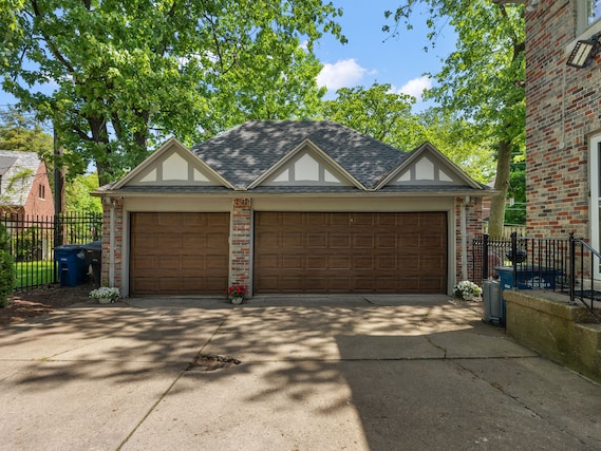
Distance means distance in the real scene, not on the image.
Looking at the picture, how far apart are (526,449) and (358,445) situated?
1.30 m

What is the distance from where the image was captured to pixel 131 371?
3.93 m

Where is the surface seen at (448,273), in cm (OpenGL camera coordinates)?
(398, -128, -882)

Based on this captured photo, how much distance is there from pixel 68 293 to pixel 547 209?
11.2 m

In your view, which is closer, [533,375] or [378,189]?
[533,375]

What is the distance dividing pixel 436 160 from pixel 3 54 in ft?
47.6

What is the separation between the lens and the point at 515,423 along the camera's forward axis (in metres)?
2.91

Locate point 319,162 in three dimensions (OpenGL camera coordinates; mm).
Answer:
(512, 1721, -8824)

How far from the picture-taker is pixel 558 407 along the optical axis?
3.19m

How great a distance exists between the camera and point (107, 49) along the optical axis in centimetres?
948

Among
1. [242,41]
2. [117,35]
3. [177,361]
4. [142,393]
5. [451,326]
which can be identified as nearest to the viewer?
[142,393]

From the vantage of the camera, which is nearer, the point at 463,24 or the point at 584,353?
the point at 584,353

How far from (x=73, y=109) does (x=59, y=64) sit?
161 cm

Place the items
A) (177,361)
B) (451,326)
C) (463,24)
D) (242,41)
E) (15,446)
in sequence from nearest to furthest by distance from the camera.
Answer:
(15,446) → (177,361) → (451,326) → (242,41) → (463,24)

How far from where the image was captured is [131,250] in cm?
860

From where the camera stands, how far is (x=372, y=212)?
888 centimetres

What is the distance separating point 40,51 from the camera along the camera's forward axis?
38.5 feet

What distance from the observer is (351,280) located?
29.0 ft

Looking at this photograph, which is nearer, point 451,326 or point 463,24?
point 451,326

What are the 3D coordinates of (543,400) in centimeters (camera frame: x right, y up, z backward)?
(244, -176, -331)

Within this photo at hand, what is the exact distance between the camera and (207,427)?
9.15ft

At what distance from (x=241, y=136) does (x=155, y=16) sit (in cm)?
510

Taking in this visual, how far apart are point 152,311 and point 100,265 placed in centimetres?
361
